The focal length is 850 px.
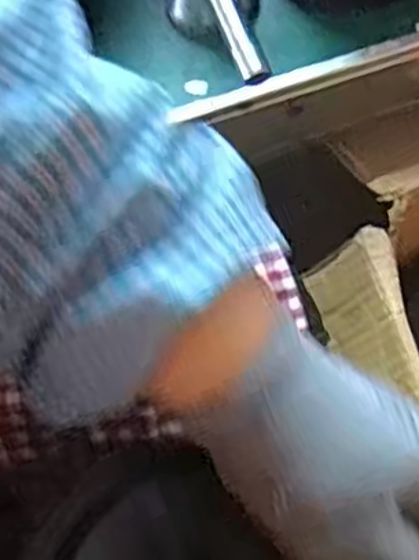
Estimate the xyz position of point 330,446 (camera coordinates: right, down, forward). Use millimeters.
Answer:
(43, 57, 305)

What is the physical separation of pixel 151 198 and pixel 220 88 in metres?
0.289

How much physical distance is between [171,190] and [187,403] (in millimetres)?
74

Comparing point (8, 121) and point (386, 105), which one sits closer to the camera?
point (8, 121)

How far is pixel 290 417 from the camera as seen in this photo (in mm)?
302

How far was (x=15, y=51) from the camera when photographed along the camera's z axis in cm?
27.4

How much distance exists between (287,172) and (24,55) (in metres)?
0.427

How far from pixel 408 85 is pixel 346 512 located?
0.451 meters

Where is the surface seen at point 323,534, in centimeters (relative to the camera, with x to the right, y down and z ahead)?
(4.0, 8.6, 30.5)

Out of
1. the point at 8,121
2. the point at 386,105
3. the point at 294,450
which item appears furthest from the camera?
the point at 386,105

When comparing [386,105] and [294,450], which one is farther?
[386,105]

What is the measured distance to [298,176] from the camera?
684 mm

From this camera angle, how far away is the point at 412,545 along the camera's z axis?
317mm

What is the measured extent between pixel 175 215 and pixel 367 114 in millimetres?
451

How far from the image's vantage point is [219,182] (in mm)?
293

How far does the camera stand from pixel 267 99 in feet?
1.789

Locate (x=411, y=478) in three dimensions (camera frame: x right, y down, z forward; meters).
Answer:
(0.073, 0.071, 0.314)

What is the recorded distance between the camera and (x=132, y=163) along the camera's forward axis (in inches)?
10.70

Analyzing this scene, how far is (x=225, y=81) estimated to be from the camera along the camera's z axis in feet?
1.786

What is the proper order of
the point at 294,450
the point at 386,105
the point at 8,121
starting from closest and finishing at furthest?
the point at 8,121, the point at 294,450, the point at 386,105

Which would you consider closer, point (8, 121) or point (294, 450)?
point (8, 121)

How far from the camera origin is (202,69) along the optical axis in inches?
21.77

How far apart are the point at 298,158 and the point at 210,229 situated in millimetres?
416
